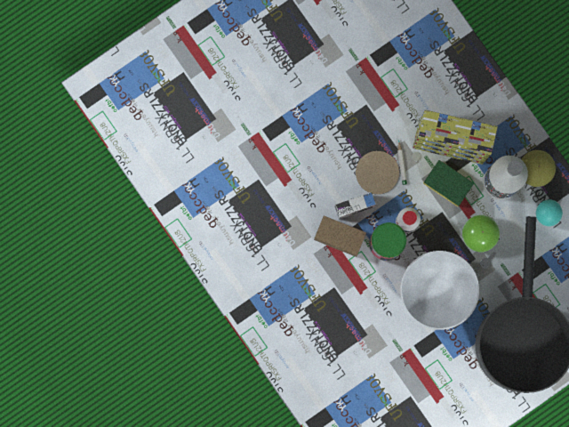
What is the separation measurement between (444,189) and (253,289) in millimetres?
459

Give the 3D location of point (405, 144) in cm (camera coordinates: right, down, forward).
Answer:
(26.0, -14.8, 491.5)

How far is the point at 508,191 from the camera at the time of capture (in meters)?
4.72

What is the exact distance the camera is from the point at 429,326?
481.8 centimetres

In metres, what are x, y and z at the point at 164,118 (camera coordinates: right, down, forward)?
(-0.258, -0.203, 4.918)

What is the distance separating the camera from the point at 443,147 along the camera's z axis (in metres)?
4.78

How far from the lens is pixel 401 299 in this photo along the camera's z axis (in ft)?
16.04

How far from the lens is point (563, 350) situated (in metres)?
4.88

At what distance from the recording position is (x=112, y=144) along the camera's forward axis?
4912 millimetres

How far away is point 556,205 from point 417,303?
0.36 metres

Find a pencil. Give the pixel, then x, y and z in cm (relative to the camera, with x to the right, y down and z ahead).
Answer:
[402, 165], at (25.2, -10.4, 490.2)

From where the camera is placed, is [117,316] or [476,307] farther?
[117,316]

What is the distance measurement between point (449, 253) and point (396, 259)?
5.00 inches

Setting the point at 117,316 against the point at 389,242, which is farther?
the point at 117,316

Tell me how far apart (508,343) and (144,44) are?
3.303 ft

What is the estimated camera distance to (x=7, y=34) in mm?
5555

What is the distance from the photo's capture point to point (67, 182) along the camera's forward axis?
5525 mm

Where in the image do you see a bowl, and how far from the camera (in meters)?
(439, 290), 4.885 meters
